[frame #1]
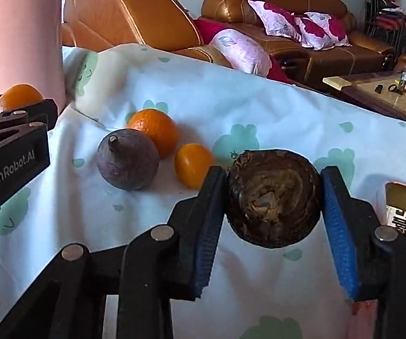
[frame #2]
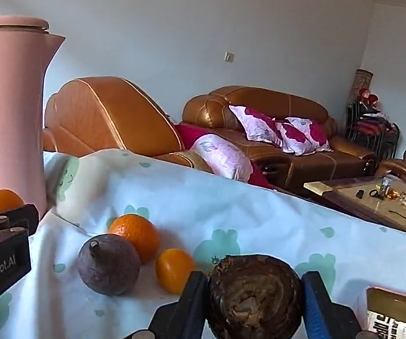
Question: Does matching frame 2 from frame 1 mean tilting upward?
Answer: Yes

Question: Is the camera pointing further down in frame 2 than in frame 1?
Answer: No

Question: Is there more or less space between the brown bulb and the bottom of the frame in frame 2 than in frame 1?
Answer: Less

